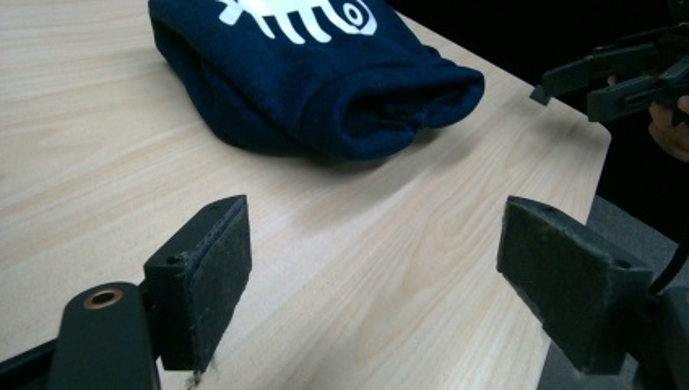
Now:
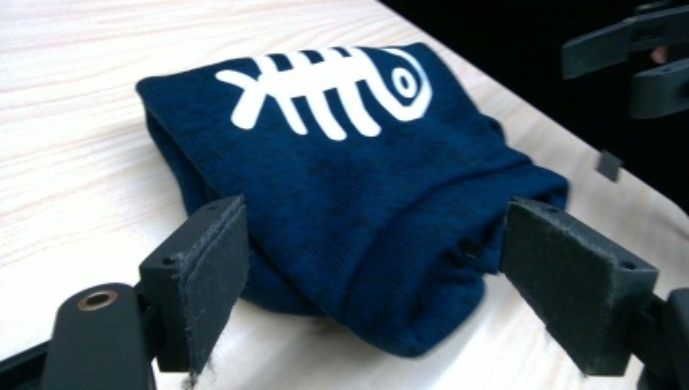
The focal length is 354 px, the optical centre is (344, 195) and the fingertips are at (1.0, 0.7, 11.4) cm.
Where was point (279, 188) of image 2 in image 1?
[255, 58]
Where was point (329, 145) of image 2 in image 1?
[292, 45]
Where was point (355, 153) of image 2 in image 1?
[311, 48]
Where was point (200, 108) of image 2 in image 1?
[195, 10]
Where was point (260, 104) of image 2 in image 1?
[239, 14]
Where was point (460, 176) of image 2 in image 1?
[392, 63]
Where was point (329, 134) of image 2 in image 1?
[292, 39]
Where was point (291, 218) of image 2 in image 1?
[264, 75]
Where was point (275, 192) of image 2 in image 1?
[252, 59]
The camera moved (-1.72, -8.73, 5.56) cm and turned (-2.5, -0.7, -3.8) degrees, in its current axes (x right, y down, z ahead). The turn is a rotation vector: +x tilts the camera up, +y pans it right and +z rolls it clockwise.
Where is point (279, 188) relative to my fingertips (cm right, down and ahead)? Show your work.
In image 1: (255, 58)
Lens distortion: small
With the camera's turn undone = (255, 58) rotated by (2.5, 0.7, 3.8) degrees = (268, 35)
Disparity in y = 35 - 188 = -153 px
Pixels from centre = 35 - 195 = -160 px
Depth = (focal length × move down - pixels from centre × move ahead) / disparity = (354 × (-8.73) - (-160) × 5.56) / (-153) = (-3090.42 - (-889.6)) / (-153) = -2200.82 / (-153) = 14.4 cm
Right of the camera = (x - centre x) × depth / focal length = (279 - 344) × 14.4 / 354 = -2.6 cm
Down from the camera = (y - centre y) × depth / focal length = (188 - 195) × 14.4 / 354 = -0.3 cm
From the fingertips = (right, down, depth) - fingertips = (-2.6, -0.3, 14.4) - (1.0, 0.7, 11.4) = (-3.6, -1.0, 3.0) cm
Would closing now pinch that exact spot? no
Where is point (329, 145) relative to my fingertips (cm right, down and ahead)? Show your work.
In image 1: (292, 45)
Lens distortion: small
With the camera's turn undone = (292, 45) rotated by (2.5, 0.7, 3.8) degrees = (306, 24)
Disparity in y = 24 - 145 = -121 px
Pixels from centre = 24 - 195 = -171 px
Depth = (focal length × move down - pixels from centre × move ahead) / disparity = (354 × (-8.73) - (-171) × 5.56) / (-121) = (-3090.42 - (-950.76)) / (-121) = -2139.66 / (-121) = 17.7 cm
Right of the camera = (x - centre x) × depth / focal length = (329 - 344) × 17.7 / 354 = -0.8 cm
Down from the camera = (y - centre y) × depth / focal length = (145 - 195) × 17.7 / 354 = -2.5 cm
From the fingertips = (right, down, depth) - fingertips = (-0.8, -2.5, 17.7) - (1.0, 0.7, 11.4) = (-1.8, -3.2, 6.3) cm
Would closing now pinch that exact spot? no
